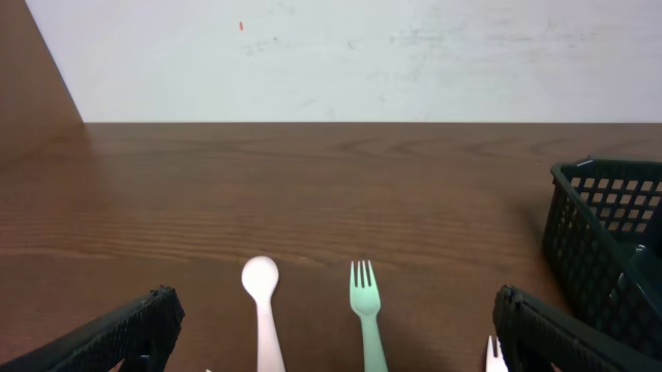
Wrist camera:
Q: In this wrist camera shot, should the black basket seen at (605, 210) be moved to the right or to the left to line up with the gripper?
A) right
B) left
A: B
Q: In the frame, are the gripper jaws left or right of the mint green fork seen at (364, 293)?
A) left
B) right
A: A
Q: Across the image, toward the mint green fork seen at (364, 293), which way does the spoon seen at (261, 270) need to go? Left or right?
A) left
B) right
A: B
